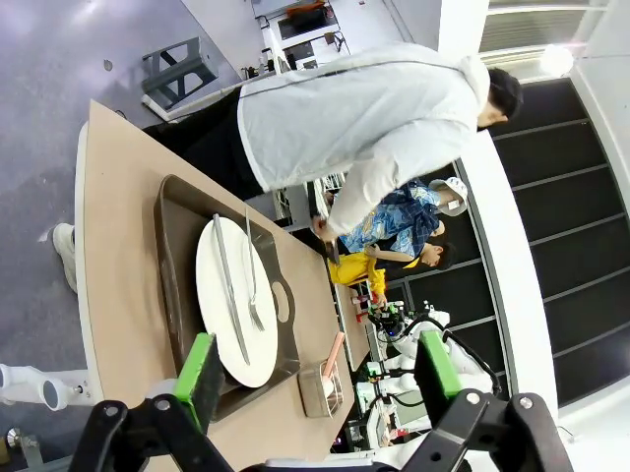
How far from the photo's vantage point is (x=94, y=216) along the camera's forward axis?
0.954ft

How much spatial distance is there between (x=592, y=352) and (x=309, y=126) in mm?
4917

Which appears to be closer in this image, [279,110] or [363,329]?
[279,110]

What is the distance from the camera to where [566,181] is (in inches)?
155.00

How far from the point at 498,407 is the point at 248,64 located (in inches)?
167.45

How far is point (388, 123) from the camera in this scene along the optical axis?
0.920m

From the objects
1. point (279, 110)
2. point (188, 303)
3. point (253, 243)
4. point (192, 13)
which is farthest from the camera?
point (192, 13)

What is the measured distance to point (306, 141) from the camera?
94.9cm

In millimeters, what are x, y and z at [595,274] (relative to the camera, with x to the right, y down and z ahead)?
(3696, 442, 3671)

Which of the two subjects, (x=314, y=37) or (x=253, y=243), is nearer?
(x=253, y=243)

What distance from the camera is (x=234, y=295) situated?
51.0 centimetres

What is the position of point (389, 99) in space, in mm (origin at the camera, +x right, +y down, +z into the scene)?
(199, -375, 884)

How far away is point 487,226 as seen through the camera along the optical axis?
13.851 feet

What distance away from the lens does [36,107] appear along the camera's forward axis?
3.439 feet

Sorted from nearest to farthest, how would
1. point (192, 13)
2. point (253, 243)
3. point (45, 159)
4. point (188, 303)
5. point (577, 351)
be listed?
1. point (188, 303)
2. point (253, 243)
3. point (45, 159)
4. point (192, 13)
5. point (577, 351)

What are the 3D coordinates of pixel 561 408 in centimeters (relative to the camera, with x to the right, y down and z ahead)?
(335.0, 226.6, 364.1)

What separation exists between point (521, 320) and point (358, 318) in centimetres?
261.2

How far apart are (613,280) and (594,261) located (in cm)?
43.9

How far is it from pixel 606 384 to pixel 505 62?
4735mm

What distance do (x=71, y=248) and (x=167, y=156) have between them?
91.9cm

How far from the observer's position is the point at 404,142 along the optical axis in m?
0.895

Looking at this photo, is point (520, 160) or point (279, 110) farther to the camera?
point (520, 160)

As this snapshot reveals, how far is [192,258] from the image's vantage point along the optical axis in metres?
0.447
